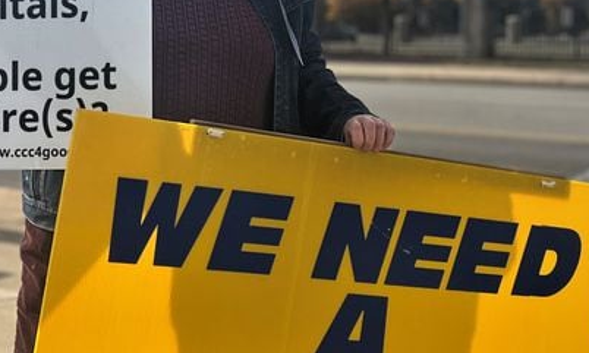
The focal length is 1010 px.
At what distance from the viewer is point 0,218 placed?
25.2 ft

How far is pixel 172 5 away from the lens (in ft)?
7.60

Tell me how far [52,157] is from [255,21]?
577 millimetres

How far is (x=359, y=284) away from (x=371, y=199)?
200 millimetres

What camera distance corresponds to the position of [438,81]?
81.1 ft

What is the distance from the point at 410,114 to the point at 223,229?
13.1 metres

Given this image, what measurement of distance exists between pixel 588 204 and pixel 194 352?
39.6 inches

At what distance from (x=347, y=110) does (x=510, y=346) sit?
0.69 meters

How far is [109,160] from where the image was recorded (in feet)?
6.84

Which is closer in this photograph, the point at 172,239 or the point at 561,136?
the point at 172,239

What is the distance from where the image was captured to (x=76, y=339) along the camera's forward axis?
2.16m

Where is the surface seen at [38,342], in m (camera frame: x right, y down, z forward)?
(-0.54, 0.35, 2.12)

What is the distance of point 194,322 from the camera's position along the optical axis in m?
2.25

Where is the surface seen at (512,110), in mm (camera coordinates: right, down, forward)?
(3217, -1014, 15817)

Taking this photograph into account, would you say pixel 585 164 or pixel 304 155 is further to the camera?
pixel 585 164

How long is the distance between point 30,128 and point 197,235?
0.50 metres

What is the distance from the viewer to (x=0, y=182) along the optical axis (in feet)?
32.1

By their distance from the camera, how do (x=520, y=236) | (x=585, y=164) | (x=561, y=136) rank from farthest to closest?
(x=561, y=136) → (x=585, y=164) → (x=520, y=236)

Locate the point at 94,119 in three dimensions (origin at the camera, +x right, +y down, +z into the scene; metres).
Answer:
(-0.41, -0.12, 2.06)

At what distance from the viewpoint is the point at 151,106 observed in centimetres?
231

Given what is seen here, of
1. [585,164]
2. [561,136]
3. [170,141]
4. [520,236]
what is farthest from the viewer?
[561,136]

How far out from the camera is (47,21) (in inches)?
92.6

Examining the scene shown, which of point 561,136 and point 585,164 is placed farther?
point 561,136
